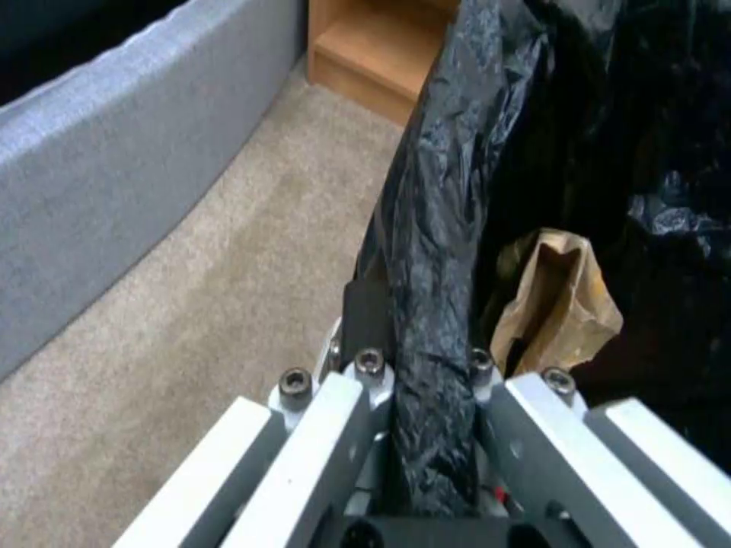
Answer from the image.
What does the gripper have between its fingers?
Black plastic, like a trash bag
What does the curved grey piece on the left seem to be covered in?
It seems to be covered in woven grey fabric.
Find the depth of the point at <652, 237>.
0.188 m
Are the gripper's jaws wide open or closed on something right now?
The gripper looks closed on something between its jaws.
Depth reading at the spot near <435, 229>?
0.105 m
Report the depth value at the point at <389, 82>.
0.687 m
